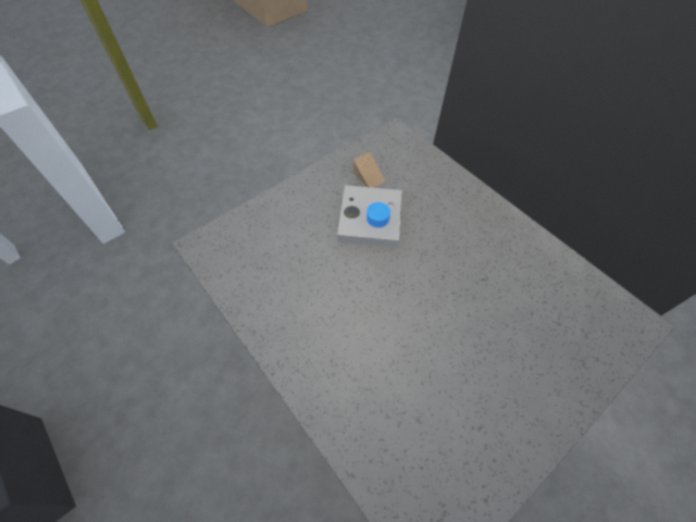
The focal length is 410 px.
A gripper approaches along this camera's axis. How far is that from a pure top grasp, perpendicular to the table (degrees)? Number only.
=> 32
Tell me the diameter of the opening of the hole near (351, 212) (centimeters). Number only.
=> 4
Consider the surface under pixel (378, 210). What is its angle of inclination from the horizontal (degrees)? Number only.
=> 0
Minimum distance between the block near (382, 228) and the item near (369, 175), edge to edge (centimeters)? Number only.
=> 2
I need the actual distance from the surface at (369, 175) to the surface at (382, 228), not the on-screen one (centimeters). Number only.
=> 17
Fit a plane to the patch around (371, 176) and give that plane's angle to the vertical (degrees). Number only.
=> 57
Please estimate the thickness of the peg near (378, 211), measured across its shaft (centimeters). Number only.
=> 5
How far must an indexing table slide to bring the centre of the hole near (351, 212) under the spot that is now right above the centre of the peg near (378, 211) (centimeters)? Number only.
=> 6
